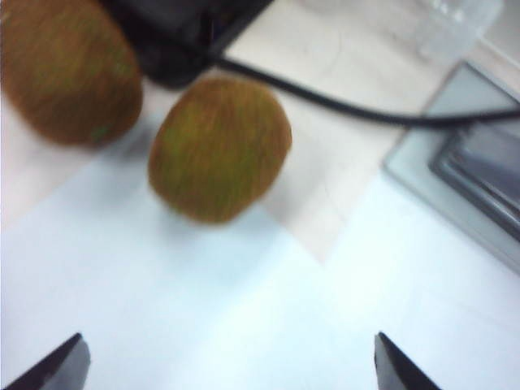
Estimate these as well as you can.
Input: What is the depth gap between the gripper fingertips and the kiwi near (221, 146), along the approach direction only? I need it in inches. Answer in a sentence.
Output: The fingertips would come level with the kiwi near (221, 146) after a forward move of 2.8 in.
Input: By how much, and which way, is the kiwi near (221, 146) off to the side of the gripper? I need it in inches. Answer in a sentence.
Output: Taken left-right from the claw, the kiwi near (221, 146) is located 0.4 in left.
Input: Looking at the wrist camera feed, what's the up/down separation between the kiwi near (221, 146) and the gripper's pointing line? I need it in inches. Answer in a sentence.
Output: Aligning the fingers with the kiwi near (221, 146), as seen in the wrist camera, takes a vertical move of 0.8 in up.
